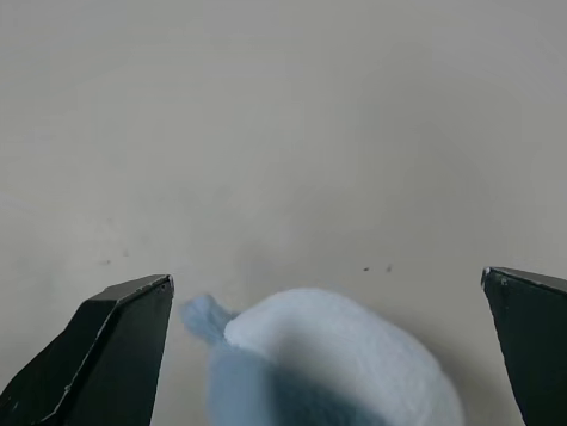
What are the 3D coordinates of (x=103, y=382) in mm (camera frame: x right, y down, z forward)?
(-26, 25, 66)

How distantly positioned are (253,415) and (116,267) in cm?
11.0

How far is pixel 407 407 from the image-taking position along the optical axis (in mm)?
116

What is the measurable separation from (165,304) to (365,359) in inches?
2.18

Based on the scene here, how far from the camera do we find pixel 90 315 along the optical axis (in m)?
0.074

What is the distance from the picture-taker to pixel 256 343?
0.125m

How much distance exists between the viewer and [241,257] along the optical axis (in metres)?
0.201

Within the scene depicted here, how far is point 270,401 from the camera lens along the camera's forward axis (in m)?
0.121

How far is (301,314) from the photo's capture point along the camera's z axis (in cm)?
12.8

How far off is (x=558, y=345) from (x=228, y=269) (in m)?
0.138

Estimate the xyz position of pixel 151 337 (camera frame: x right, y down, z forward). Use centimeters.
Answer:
(-2.6, 2.4, 8.9)

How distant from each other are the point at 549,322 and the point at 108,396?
0.241 ft

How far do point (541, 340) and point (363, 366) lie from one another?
50 mm

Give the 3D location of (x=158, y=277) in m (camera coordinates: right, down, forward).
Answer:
(-0.028, 0.015, 0.105)

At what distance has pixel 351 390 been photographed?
4.70 inches

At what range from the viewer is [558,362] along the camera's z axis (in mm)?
77

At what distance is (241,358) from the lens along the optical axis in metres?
0.125
